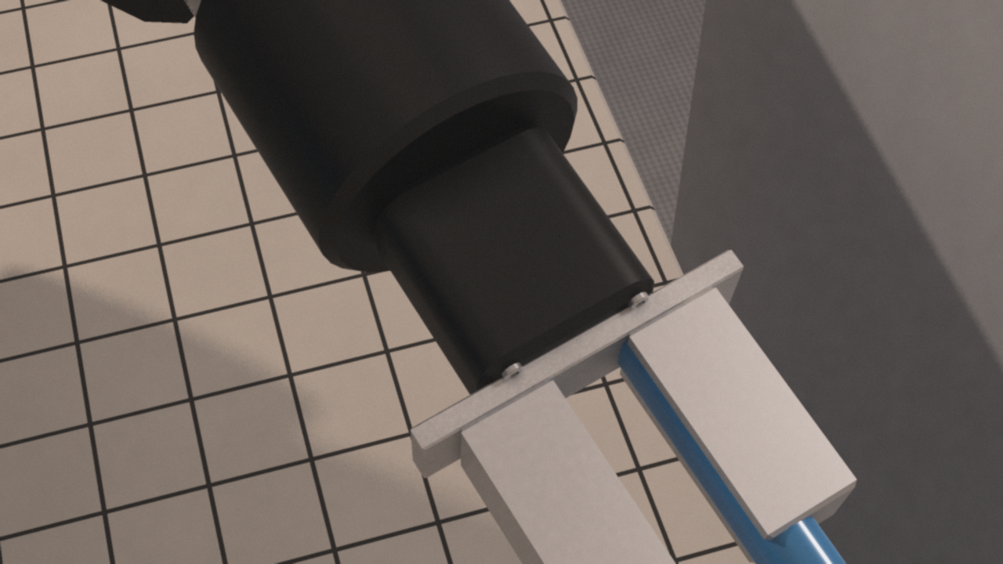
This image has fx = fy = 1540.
(1) How far away does the spot at (626, 28) sit from the point where this was shot?
Solution: ~2.022 metres.
(2) Now determine: the spot at (152, 409) or the spot at (654, 406), which is farther from the camera?
Solution: The spot at (152, 409).
(3) Estimate how far the spot at (152, 409) lies from the spot at (682, 236) in the physical scene.
Solution: ~0.873 metres.
(4) In three-dimensional space, how far apart are the spot at (767, 511) and the spot at (626, 28)?
Solution: ~1.734 metres.
(5) How far away does the spot at (682, 236) sit from the point where this was shot?
Solution: ~1.402 metres.
(6) Would you say the spot at (767, 511) or the spot at (36, 200) is farther from the camera?
Solution: The spot at (36, 200).
(7) From this vantage point, how far off is the spot at (530, 346)?
Solution: ~0.345 metres.
(8) Could you work out the distance between the spot at (530, 346) and the spot at (36, 200)?
Solution: ~0.364 metres.
